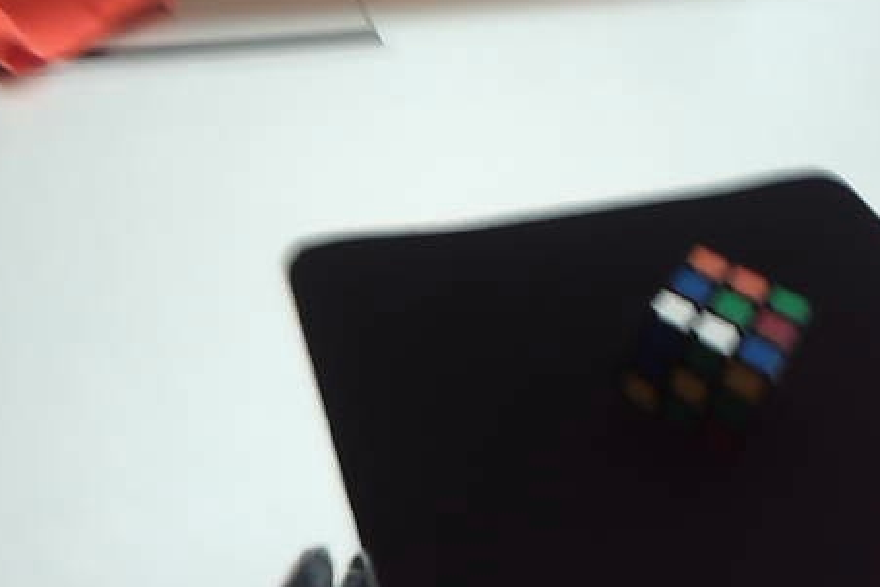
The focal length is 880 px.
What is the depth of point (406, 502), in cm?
37.7
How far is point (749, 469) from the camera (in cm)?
40.4
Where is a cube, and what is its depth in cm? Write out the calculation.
Position in the image: (722, 332)
Edge pixels: (676, 421), (751, 270)
Apparent size = √((751 - 676)² + (421 - 270)²) = 169 px
Physical size ≈ 7.9 cm
Distance = focal length × physical size / apparent size = 880 × 7.9 / 169 = 41.1 cm
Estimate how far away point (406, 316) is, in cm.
45.4
